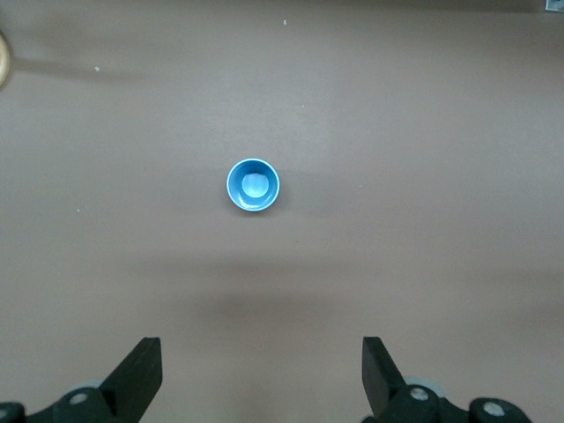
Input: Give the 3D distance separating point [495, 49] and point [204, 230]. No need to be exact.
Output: around 614 millimetres
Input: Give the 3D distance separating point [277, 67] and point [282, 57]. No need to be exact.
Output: around 19 millimetres
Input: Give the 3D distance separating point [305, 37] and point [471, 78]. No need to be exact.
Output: around 307 millimetres
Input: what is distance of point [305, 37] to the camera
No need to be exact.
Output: around 585 millimetres
